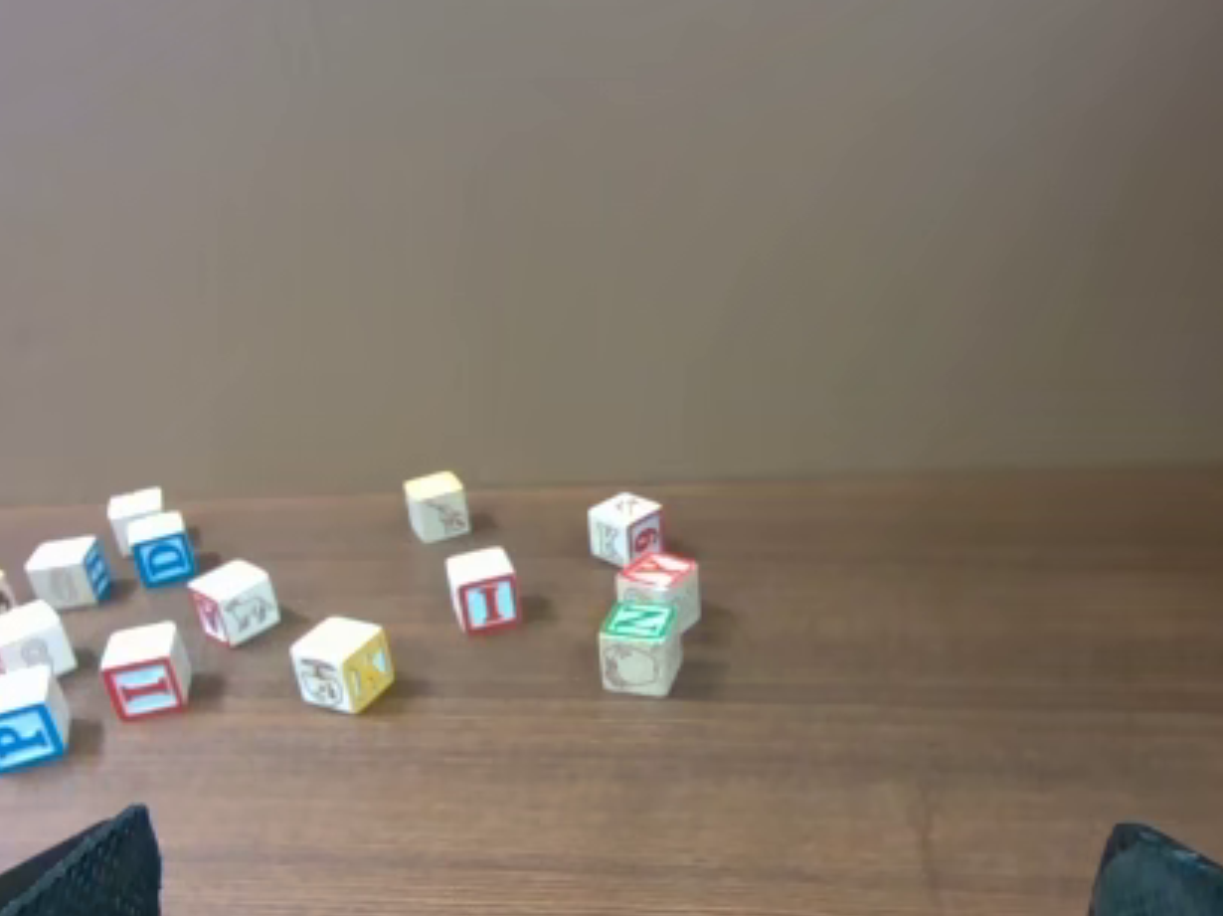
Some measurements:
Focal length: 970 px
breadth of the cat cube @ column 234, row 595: 37mm
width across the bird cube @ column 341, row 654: 42mm
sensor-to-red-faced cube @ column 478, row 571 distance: 479mm
